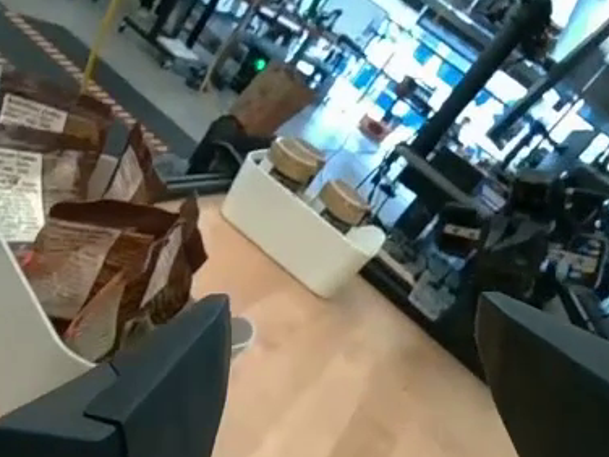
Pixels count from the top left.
Prompt: Which way should I jog the tool to line it up with the packet located at (34,104), left or right? Use a full sentence.
Response: With the gripper as reference, the packet located at (34,104) sits to the left.

Prompt: Ignoring left-right and up-down, how far ahead of the fingers along the tool axis is the packet located at (34,104)? Use a full sentence.
Response: Counting only the direction the gripper points, the packet located at (34,104) is ahead of the jaw tips by 25.8 centimeters.

Prompt: Homework: in the wrist camera image, how far above or below the gripper axis is the packet located at (34,104)? Use a full sentence.
Response: According to the wrist camera, the packet located at (34,104) sits relative to the claw's center line at 1.7 centimeters up.

